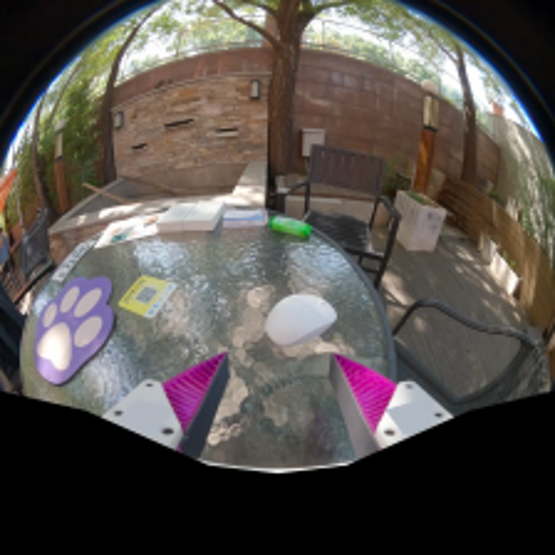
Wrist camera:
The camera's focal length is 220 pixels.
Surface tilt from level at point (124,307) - 0 deg
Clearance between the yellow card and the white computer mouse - 17 centimetres
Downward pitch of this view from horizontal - 40 deg
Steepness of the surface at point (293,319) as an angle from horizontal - 38 deg
